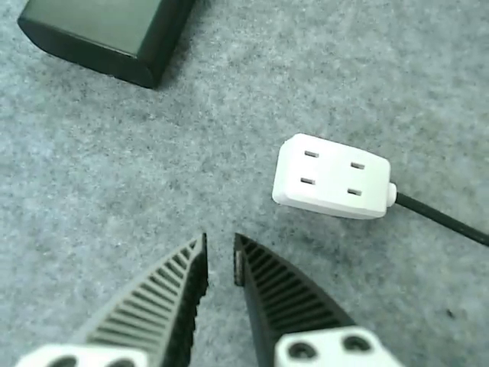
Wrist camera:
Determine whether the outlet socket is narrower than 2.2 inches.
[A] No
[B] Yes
[B]

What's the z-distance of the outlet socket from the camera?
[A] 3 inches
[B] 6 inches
[B]

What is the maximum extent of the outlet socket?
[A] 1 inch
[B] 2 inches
[B]

